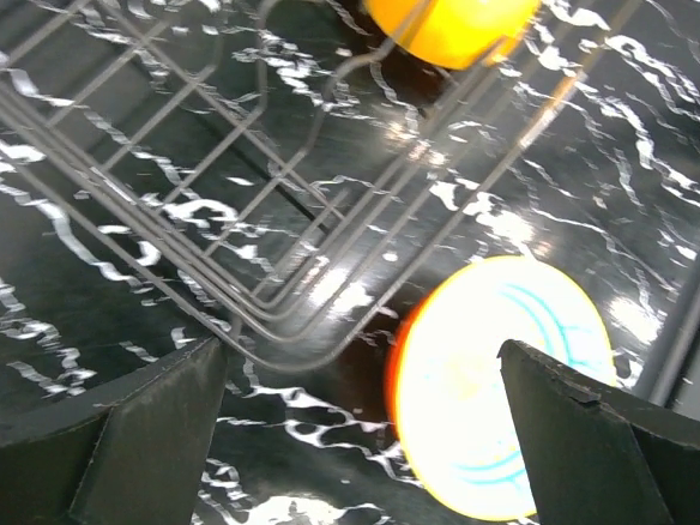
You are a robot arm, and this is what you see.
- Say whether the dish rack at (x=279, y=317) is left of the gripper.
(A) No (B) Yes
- (B) Yes
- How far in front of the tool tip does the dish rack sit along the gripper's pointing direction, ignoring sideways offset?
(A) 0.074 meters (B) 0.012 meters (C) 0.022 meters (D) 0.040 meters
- (A) 0.074 meters
